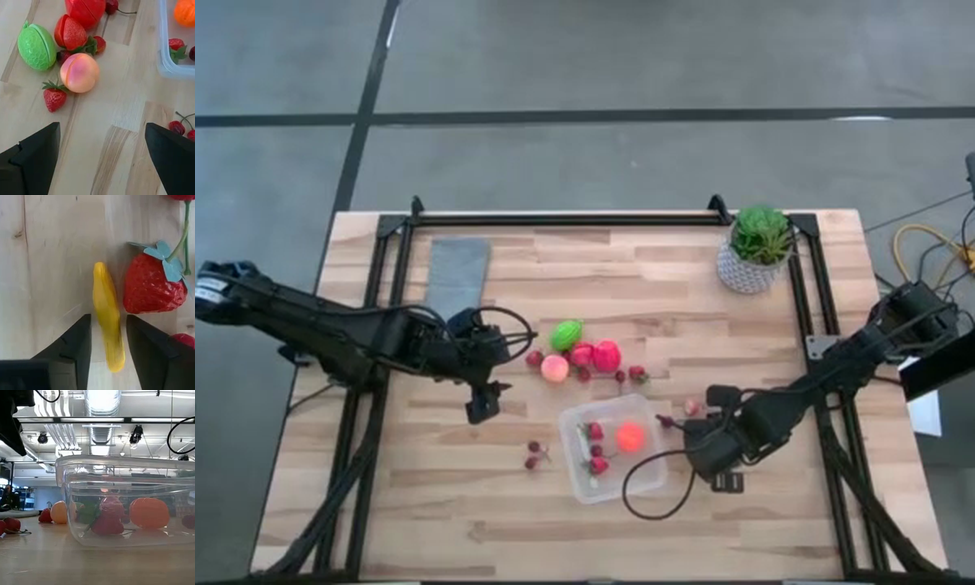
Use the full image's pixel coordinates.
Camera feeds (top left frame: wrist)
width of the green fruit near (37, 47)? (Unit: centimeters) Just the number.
5.8
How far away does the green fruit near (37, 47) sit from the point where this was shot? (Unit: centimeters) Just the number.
23.3
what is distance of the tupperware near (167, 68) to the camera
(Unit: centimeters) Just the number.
20.8
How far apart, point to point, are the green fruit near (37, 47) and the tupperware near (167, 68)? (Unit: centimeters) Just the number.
16.8
